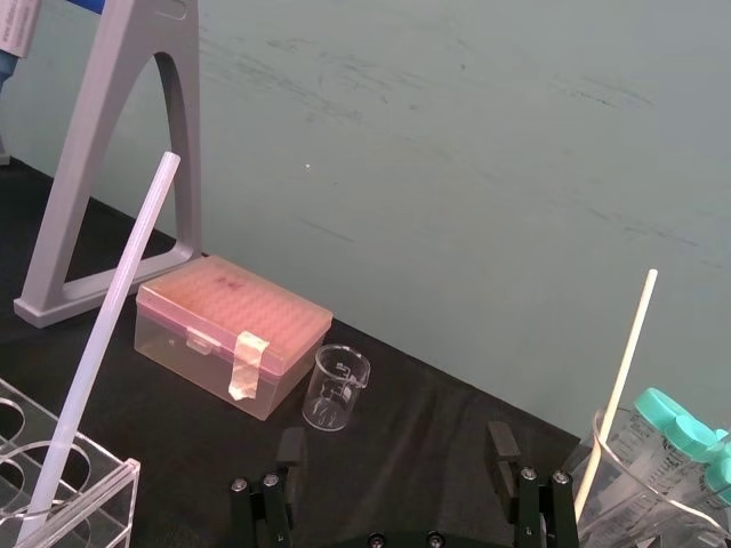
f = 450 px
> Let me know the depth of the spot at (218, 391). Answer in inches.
~12.1 inches.
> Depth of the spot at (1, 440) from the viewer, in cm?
~23.0 centimeters.
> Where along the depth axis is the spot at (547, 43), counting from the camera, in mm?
~552 millimeters.
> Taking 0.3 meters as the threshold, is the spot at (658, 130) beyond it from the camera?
Yep.
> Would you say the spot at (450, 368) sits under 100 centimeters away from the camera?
Yep.
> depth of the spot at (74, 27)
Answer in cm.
~74.1 centimeters.
